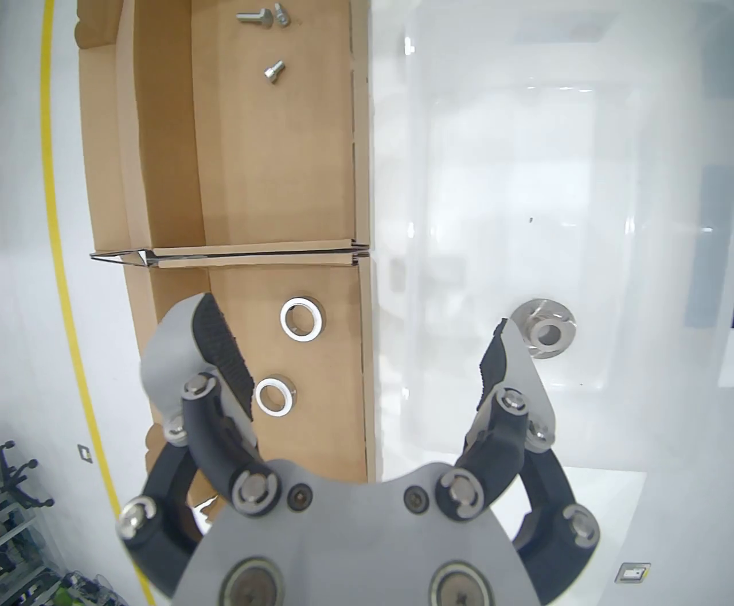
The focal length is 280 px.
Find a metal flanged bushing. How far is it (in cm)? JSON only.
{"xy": [546, 325], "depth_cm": 23.2}
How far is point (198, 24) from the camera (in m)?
0.277
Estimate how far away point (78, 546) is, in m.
1.957
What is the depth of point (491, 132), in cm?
23.4
